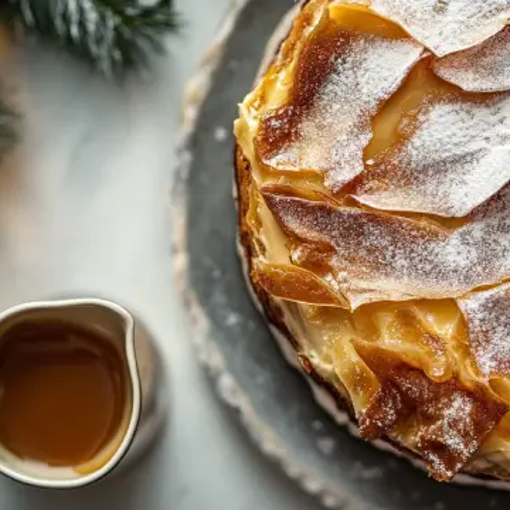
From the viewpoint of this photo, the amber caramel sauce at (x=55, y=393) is 64.9cm away.
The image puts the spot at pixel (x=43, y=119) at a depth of 68.2cm.
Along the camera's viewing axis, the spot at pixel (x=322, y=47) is 57.0cm out.
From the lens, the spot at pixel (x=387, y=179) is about 56.7cm away.
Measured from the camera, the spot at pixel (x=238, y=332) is 65.3cm away.
